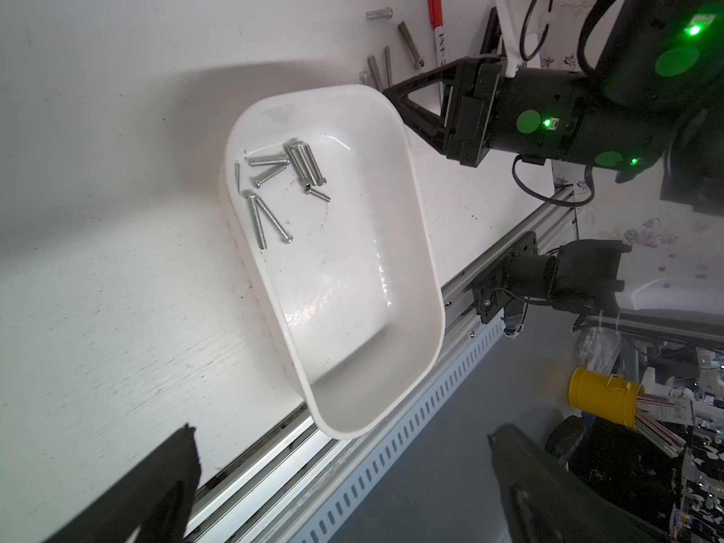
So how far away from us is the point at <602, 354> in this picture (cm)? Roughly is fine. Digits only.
82
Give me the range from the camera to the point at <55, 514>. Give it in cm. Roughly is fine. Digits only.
18
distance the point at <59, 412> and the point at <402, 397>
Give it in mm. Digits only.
241
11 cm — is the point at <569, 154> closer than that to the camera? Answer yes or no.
No.
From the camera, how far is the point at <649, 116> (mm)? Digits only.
197
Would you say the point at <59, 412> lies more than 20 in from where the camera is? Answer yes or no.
No.
